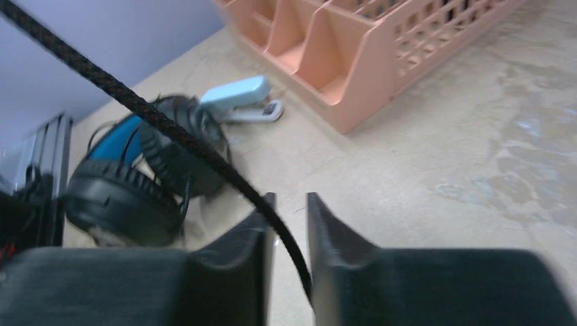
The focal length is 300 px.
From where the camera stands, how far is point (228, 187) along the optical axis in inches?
12.67

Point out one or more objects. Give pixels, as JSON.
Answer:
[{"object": "braided cable", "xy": [170, 132]}]

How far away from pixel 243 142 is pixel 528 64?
0.304 meters

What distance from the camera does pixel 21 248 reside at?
37.2 centimetres

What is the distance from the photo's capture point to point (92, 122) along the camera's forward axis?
0.551 meters

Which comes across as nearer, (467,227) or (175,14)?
(467,227)

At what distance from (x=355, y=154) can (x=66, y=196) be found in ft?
0.842

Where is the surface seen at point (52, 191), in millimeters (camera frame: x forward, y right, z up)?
(442, -366, -35)

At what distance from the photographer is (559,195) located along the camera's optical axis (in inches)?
8.06

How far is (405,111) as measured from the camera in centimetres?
29.8

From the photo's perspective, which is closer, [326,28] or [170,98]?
[170,98]

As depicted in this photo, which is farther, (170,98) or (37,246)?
(37,246)

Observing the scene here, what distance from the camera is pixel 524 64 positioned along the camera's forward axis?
0.923ft

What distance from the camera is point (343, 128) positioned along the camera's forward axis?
0.302 m

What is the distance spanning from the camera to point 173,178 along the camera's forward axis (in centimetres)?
25.9

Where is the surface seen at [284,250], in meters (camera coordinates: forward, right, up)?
(0.254, -0.009, -0.071)

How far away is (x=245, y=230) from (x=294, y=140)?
241mm

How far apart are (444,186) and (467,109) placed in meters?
0.089
